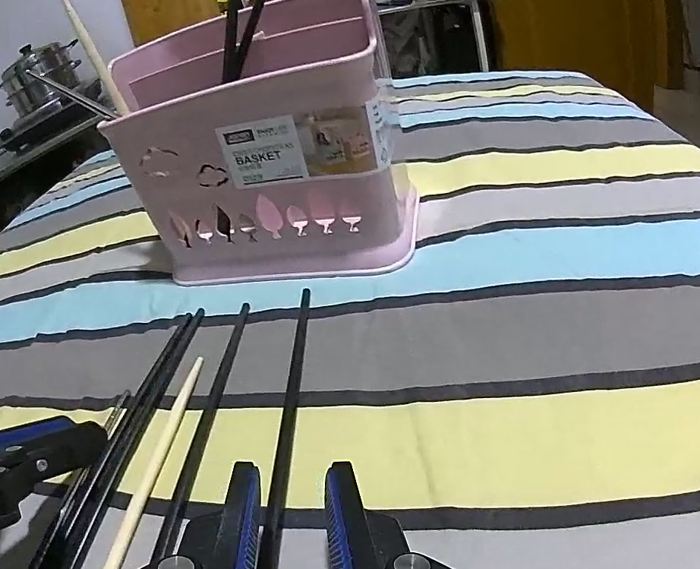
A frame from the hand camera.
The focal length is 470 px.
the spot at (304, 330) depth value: 22 cm
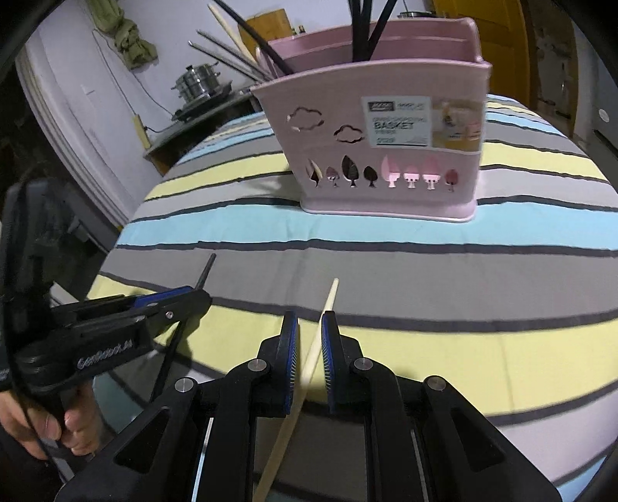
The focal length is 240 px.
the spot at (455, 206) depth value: 14 cm
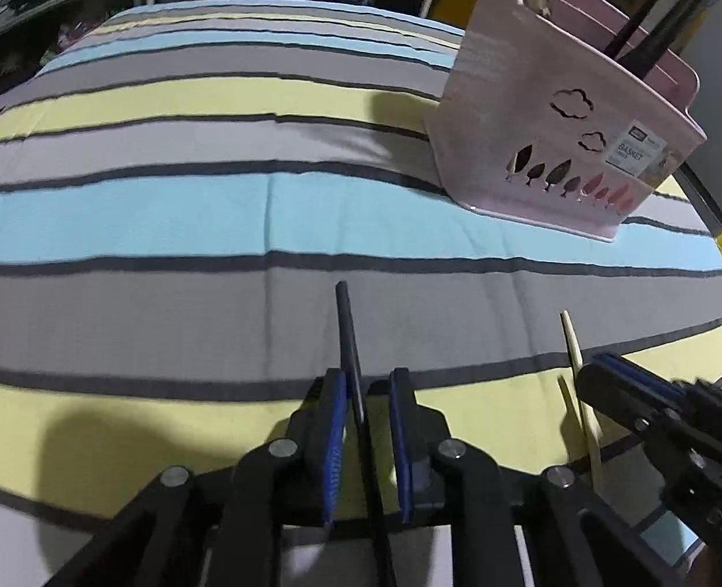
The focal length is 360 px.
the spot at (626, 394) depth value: 11 cm
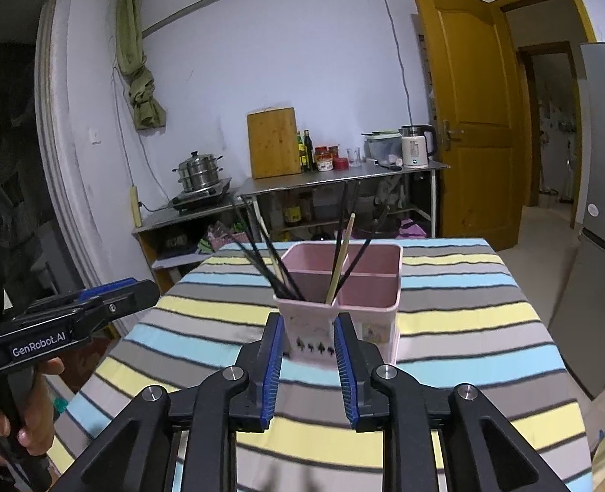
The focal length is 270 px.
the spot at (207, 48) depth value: 136 cm
